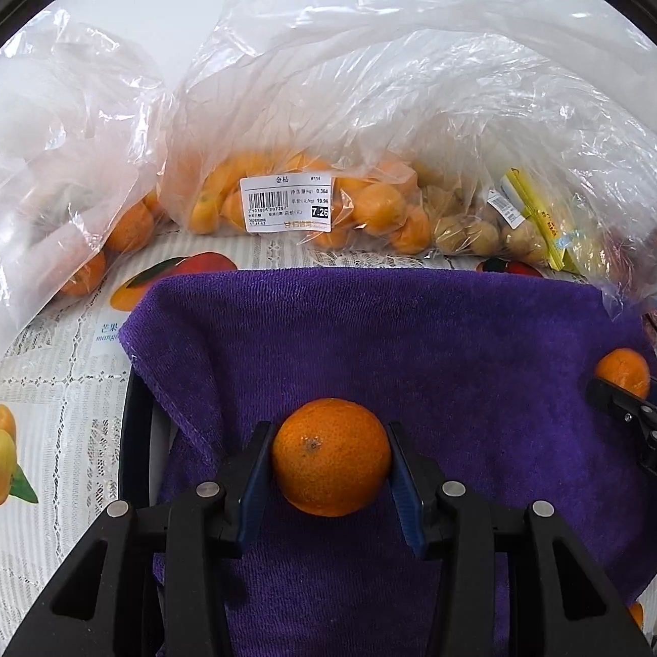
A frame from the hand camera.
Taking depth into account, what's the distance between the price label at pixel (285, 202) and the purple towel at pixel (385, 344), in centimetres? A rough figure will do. 10cm.
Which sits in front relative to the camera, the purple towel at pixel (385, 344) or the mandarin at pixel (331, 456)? The mandarin.
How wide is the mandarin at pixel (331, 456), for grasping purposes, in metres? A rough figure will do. 0.04m.
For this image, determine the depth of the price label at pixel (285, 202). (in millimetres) 170mm.
